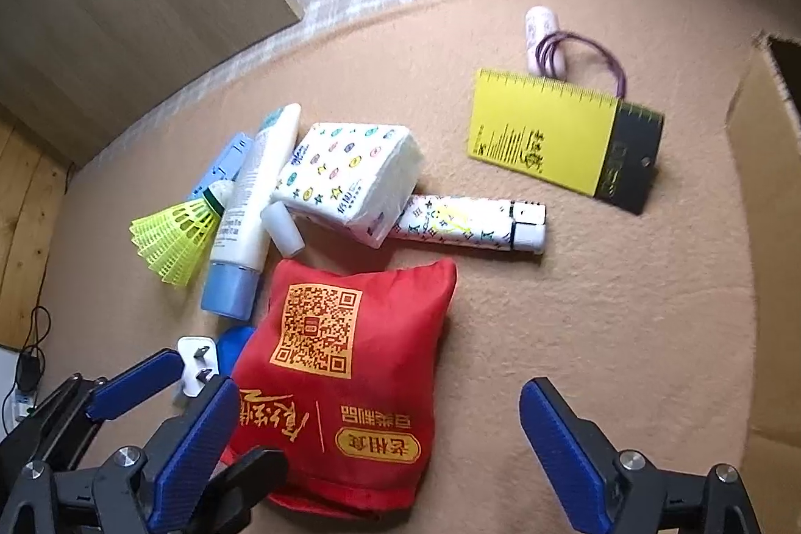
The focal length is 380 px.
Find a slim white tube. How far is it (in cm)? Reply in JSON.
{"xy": [503, 225], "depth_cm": 15.5}
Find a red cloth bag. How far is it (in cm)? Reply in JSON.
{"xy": [333, 376], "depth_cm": 13.6}
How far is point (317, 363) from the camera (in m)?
0.138
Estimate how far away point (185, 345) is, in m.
0.197
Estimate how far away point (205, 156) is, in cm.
29.9
